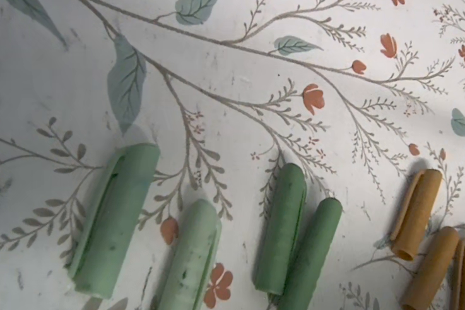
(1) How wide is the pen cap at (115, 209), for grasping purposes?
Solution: Somewhere near 1.9 cm.
